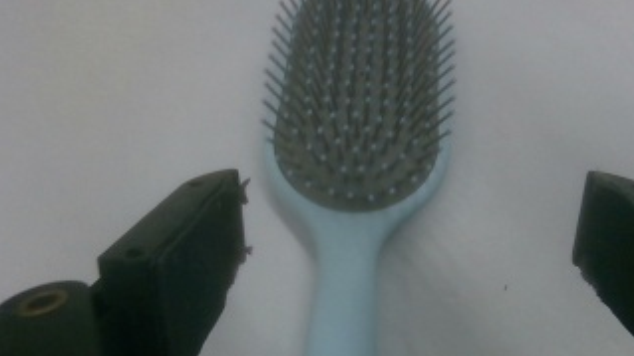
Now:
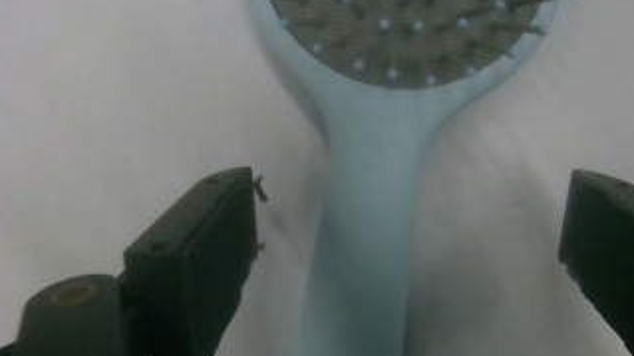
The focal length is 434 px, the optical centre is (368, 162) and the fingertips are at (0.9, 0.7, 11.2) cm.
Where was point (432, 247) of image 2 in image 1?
[393, 332]
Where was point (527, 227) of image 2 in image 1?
[463, 311]
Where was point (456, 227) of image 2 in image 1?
[410, 314]
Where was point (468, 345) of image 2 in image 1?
out of view
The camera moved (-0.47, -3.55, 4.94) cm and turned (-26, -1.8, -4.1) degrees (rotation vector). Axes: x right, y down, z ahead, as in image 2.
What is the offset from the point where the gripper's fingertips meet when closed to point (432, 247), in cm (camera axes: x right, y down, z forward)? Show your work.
In image 1: (393, 332)
Lens distortion: small
Corrected for the turn = (393, 332) rotated by (26, 1.8, 4.1) degrees = (400, 129)
Parallax in y = 129 - 247 = -118 px
Pixels from centre = 129 - 162 = -33 px
Depth = (focal length * move down - pixels from centre * move ahead) / parallax = (434 * (-3.55) - (-33) * 4.94) / (-118) = (-1540.7 - (-163.02)) / (-118) = -1377.68 / (-118) = 11.7 cm
Right of the camera = (x - centre x) * depth / focal length = (432 - 368) * 11.7 / 434 = 1.7 cm
Down from the camera = (y - centre y) * depth / focal length = (247 - 162) * 11.7 / 434 = 2.3 cm
From the fingertips = (right, down, depth) - fingertips = (1.7, 2.3, 11.7) - (0.9, 0.7, 11.2) = (0.8, 1.6, 0.5) cm
Between the fingers? maybe
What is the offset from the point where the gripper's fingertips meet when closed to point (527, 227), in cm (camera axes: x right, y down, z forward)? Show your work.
In image 1: (463, 311)
Lens distortion: small
Corrected for the turn = (463, 311) rotated by (26, 1.8, 4.1) degrees = (469, 115)
Parallax in y = 115 - 227 = -112 px
Pixels from centre = 115 - 162 = -47 px
Depth = (focal length * move down - pixels from centre * move ahead) / parallax = (434 * (-3.55) - (-47) * 4.94) / (-112) = (-1540.7 - (-232.18)) / (-112) = -1308.52 / (-112) = 11.7 cm
Right of the camera = (x - centre x) * depth / focal length = (527 - 368) * 11.7 / 434 = 4.3 cm
Down from the camera = (y - centre y) * depth / focal length = (227 - 162) * 11.7 / 434 = 1.8 cm
From the fingertips = (right, down, depth) - fingertips = (4.3, 1.8, 11.7) - (0.9, 0.7, 11.2) = (3.4, 1.1, 0.5) cm
Between the fingers? maybe
